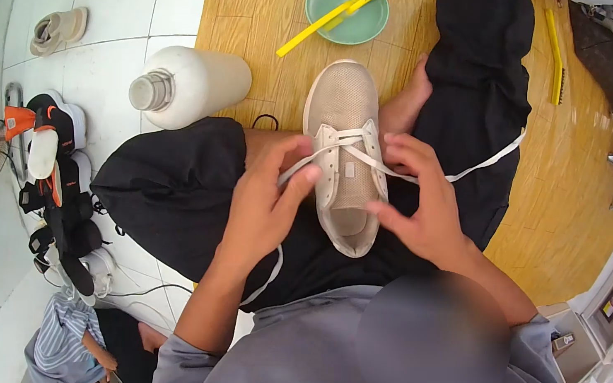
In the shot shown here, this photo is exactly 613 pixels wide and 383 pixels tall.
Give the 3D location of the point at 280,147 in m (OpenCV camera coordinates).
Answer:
(-0.027, -0.046, 0.264)

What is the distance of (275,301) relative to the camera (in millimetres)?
367

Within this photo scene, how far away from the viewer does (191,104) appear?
0.21m

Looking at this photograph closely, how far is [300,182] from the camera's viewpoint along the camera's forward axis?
9.73 inches

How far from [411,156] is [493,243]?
1.544 feet

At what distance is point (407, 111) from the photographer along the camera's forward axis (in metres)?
0.32

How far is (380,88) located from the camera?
368mm

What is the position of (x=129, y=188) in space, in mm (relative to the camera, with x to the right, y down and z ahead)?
(-217, -2, 258)

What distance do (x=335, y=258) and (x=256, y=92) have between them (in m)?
0.28

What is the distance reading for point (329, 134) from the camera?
0.29 metres

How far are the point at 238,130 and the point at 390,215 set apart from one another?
231mm

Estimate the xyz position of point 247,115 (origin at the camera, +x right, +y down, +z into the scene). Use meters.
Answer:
(-0.098, -0.125, 0.397)

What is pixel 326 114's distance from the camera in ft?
0.97

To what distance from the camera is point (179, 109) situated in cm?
20.0

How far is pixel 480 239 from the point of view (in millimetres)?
288
